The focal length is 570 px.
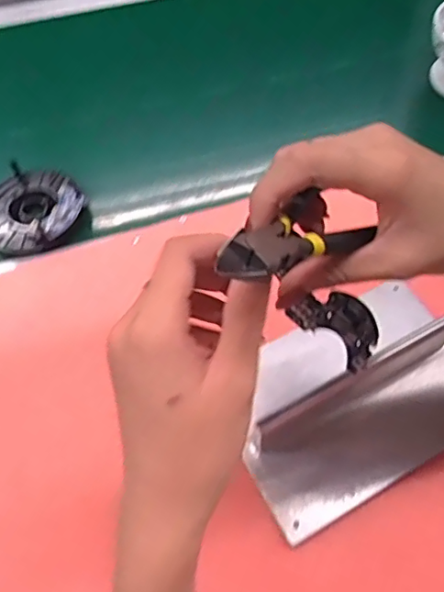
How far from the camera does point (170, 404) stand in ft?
0.795

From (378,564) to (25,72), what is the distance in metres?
0.786

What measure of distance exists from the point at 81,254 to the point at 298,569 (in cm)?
32.8

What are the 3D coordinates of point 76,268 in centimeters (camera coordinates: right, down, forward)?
(-13.7, -2.7, 54.5)

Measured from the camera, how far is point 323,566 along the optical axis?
0.431 meters

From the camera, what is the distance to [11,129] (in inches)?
36.07

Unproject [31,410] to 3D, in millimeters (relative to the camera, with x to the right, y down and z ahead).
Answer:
(-156, 93, 483)

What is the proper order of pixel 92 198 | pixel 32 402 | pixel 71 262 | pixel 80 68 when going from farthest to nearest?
pixel 92 198 → pixel 80 68 → pixel 71 262 → pixel 32 402

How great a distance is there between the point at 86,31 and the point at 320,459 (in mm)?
664

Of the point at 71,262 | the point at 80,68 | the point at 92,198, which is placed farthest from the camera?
the point at 92,198

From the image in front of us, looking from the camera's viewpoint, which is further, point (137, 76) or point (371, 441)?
point (137, 76)

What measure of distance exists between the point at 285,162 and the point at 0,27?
0.721 metres

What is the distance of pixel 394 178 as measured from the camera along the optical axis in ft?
0.808

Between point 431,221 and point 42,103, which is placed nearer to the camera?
point 431,221

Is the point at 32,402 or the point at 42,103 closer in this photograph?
the point at 32,402

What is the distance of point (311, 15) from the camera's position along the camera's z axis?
0.784 metres

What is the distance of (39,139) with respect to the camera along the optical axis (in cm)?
93.1

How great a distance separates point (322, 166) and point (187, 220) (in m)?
0.343

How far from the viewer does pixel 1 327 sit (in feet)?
1.699

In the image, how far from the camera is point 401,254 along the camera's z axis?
0.261 meters

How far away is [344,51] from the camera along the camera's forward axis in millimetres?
784

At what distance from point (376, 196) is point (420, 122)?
67.8cm

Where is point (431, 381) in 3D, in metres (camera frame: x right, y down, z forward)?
(0.171, 0.069, 0.468)
